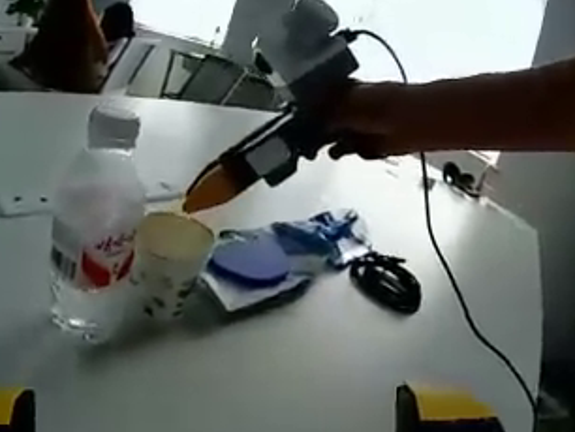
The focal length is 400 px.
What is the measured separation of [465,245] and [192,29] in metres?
3.433

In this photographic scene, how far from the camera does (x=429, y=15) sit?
2271mm

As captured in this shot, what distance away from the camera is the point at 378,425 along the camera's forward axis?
12.01 inches

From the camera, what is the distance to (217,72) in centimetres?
159.4

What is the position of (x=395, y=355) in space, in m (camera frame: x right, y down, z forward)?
(0.123, 0.151, 0.408)

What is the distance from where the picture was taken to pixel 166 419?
0.238m

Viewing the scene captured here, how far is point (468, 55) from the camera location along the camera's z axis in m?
2.175

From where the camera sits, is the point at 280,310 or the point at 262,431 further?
the point at 280,310

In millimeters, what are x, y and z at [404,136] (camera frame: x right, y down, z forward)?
(94, -62, 299)

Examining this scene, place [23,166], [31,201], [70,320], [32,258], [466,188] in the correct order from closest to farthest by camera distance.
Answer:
[70,320]
[32,258]
[31,201]
[23,166]
[466,188]

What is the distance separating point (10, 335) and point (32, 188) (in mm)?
262

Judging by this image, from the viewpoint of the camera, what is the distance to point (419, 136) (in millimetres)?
295

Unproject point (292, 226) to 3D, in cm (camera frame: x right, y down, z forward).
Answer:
(0.7, 1.4, 55.5)

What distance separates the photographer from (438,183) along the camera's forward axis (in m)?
1.563

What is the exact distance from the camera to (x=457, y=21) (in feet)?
7.099

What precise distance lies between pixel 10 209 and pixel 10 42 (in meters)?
2.791

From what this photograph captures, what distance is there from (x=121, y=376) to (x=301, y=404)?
0.479 feet

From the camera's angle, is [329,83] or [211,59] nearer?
[329,83]

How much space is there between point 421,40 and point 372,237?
2155 millimetres

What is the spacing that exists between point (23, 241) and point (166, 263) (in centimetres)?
18.4

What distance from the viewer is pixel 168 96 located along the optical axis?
3150 millimetres

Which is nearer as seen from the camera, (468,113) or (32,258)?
(468,113)

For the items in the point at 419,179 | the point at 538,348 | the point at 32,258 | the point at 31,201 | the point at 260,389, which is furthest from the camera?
the point at 419,179
